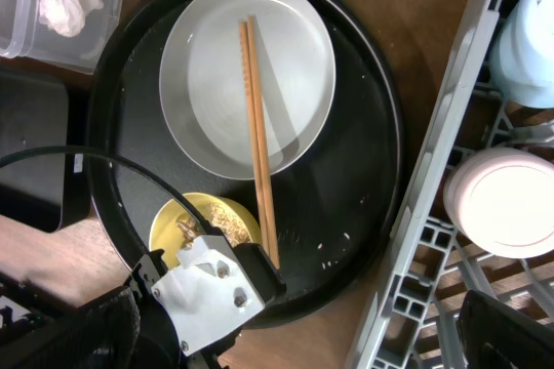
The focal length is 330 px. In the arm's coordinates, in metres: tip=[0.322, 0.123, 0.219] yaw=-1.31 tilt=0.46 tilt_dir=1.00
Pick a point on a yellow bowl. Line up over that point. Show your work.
Yellow bowl: pixel (165, 240)
Spot straight below the gripper: (372, 202)
Gap right in the image ≈ -0.207 m
Gap up in the image ≈ -0.048 m
Image right, in the arm's axes = (cos(yaw), sin(yaw)) = (cos(-1.31), sin(-1.31)) = (0.258, -0.966)
Image up, in the arm's axes = (-sin(yaw), cos(yaw)) = (0.966, 0.258)
Move = gap right × image right + gap up × image up = -0.207 × (0.258, -0.966) + (-0.048) × (0.966, 0.258) = (-0.100, 0.188) m
New position = tip + move = (0.322, 0.123) + (-0.100, 0.188) = (0.222, 0.311) m
Length of the move = √((-0.100)² + 0.188²) = 0.213 m
Lined up already (within 0.02 m)? 0.213 ≥ 0.02, so no
